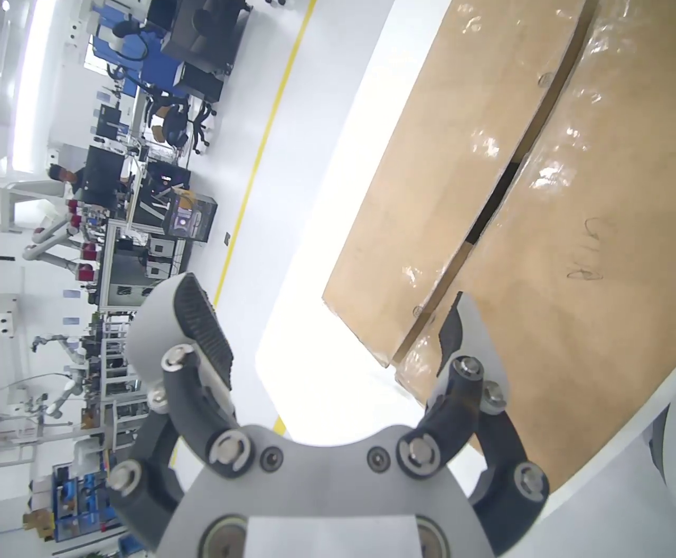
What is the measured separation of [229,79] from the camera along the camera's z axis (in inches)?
110.27

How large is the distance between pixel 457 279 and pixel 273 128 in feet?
7.130

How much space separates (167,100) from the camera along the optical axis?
114.49 inches

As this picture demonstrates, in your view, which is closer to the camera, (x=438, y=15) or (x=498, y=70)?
(x=498, y=70)

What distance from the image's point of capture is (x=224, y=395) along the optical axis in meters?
0.080

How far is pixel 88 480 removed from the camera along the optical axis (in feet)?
12.476

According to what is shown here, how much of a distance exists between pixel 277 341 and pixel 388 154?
46.9 cm

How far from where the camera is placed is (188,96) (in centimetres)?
304.9

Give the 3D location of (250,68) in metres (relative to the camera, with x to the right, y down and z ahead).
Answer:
(-0.774, -2.104, 2.390)

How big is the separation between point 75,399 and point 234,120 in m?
4.839

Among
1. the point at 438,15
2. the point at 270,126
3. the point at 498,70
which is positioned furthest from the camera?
the point at 270,126

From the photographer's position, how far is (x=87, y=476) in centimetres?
381.9

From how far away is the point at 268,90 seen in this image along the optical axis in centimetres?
204.7

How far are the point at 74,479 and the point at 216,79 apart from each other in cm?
648.5

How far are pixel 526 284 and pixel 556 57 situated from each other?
0.155 m

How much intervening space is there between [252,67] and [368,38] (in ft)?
5.455

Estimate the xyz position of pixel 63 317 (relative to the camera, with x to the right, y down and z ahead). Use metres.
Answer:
(-4.736, 0.637, 4.185)

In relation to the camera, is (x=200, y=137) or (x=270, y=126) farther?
(x=200, y=137)

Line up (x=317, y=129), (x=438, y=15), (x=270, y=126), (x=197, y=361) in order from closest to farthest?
(x=197, y=361), (x=438, y=15), (x=317, y=129), (x=270, y=126)

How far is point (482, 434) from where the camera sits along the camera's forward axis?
77mm

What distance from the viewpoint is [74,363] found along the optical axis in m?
3.931

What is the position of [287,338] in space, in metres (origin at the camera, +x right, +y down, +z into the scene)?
(-0.091, 0.128, 0.561)

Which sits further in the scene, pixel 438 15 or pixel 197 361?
pixel 438 15
